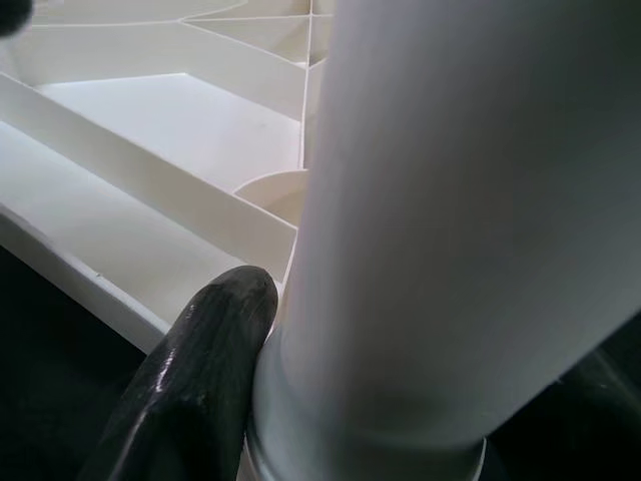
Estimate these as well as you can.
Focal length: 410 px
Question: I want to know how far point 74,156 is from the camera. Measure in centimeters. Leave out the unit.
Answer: 20.2

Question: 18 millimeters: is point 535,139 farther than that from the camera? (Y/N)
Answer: Y

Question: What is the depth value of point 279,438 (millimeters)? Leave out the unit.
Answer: 65

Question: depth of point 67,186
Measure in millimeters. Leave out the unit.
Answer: 190

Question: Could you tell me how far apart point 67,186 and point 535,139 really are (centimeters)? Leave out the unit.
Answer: 20.4

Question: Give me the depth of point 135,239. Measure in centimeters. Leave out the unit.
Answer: 17.0

